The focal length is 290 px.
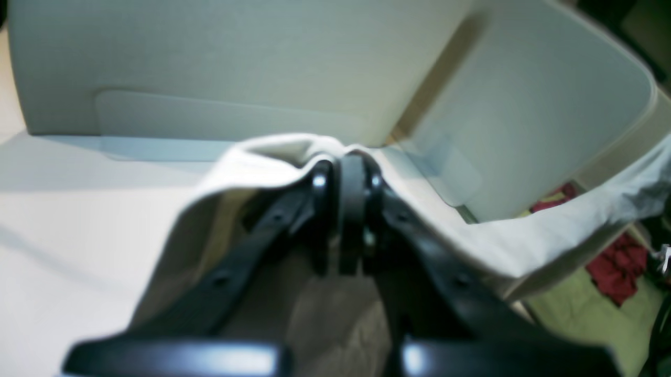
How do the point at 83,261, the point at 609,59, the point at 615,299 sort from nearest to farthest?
1. the point at 83,261
2. the point at 609,59
3. the point at 615,299

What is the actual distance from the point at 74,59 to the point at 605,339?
1.215 m

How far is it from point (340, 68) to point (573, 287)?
0.845 m

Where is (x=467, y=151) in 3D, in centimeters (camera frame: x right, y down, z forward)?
(34.5, -11.0, 77.8)

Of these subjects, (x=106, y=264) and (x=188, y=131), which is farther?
(x=188, y=131)

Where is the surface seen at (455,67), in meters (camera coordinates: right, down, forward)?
(0.309, -0.337, 0.768)

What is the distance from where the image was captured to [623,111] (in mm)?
513

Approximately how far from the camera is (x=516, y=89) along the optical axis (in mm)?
656

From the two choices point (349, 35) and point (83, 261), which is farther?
point (349, 35)

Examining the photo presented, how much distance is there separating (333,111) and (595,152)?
54.1cm

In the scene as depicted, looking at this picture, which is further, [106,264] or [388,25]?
[388,25]

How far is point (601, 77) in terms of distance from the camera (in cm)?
53.3

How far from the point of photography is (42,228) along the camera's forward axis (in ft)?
1.271

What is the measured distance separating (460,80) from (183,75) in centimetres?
65.9

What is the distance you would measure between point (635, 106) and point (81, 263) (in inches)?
36.14

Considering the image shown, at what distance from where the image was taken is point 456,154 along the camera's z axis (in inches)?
31.72

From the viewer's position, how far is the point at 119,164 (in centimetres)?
49.5

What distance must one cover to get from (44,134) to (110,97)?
138 millimetres

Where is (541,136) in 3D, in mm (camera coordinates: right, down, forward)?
(443, -123, 627)

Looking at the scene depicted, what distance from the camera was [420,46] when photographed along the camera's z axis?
0.606 m

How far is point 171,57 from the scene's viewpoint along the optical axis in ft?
1.489

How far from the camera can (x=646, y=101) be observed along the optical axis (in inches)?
19.14

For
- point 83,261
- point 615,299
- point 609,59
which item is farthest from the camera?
point 615,299
